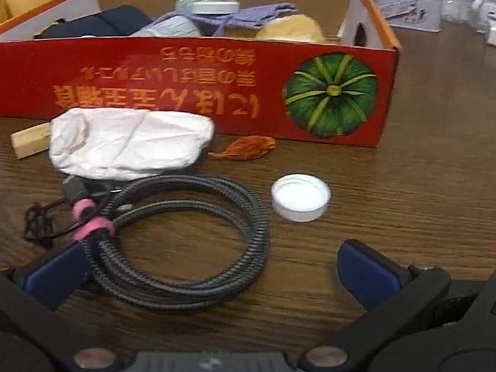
* **further back: the white cap or the small orange scrap:** the small orange scrap
* **true width of the white cap:** 32 millimeters
* **the white cloth range from camera:** 232 millimeters
* **the red box depth:** 255 millimeters
